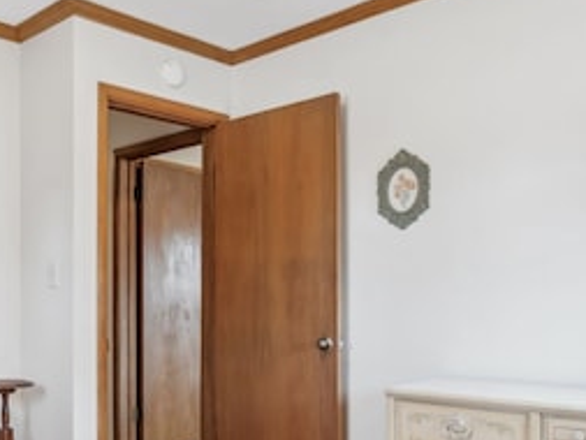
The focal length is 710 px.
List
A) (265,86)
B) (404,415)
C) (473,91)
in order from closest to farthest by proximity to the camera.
(404,415) → (473,91) → (265,86)

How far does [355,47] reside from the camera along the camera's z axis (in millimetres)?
3642

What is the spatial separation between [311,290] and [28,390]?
1.48 meters

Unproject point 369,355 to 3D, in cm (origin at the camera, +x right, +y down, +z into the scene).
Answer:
(35, 65, 342)

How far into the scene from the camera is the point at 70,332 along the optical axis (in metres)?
3.11

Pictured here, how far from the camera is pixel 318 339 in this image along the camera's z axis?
3.43 metres

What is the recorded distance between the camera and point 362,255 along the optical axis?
351 cm

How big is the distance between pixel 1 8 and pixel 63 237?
1118mm

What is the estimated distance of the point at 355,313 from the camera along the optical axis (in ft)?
11.4

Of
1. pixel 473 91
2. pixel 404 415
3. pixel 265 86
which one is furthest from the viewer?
pixel 265 86

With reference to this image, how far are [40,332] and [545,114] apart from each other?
238cm

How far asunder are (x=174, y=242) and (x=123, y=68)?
1853 mm

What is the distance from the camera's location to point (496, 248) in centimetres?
311

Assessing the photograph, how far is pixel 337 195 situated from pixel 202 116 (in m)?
0.92

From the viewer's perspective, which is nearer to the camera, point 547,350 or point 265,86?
point 547,350

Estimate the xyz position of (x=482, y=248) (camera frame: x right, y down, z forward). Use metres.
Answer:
(0.77, 0.14, 3.15)

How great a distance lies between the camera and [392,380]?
3.33 meters

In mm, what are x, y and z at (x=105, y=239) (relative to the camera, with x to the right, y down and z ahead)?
(-897, 93, 3311)

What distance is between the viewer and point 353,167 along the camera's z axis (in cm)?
359

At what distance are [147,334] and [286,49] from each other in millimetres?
2147

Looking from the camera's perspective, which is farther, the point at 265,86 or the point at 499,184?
the point at 265,86

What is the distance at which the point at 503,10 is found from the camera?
3211mm
